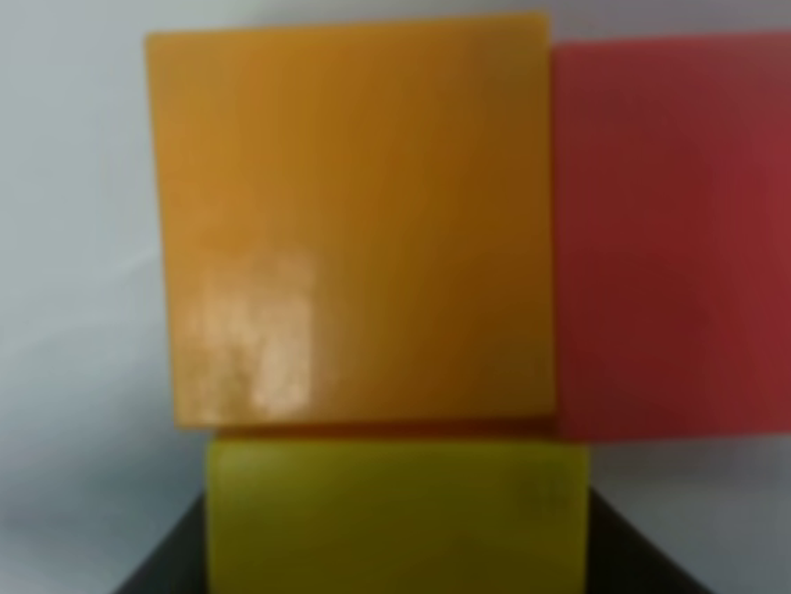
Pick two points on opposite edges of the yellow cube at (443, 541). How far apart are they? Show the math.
Actual size ≈ 4.3 cm
Edges: (207, 541), (585, 541)
Apparent size = 585 - 207 = 378 px
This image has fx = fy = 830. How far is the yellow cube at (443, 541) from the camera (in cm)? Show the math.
Depth = focal length × actual size / apparent size = 830 × 4.3 / 378 = 9.4 cm
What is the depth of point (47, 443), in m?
0.127
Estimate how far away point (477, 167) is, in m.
0.088
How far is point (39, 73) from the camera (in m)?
0.120
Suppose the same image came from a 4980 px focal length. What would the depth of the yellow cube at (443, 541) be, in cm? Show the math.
Depth = focal length × actual size / apparent size = 4980 × 4.3 / 378 = 56.7 cm
